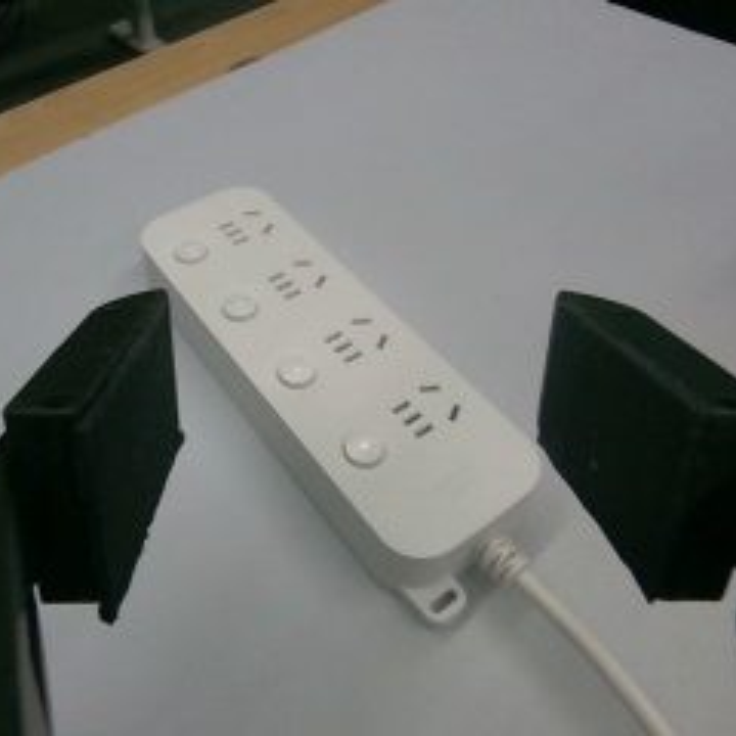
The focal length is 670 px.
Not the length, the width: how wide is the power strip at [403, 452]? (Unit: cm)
7.2 centimeters
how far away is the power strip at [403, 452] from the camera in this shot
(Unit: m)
0.235 meters
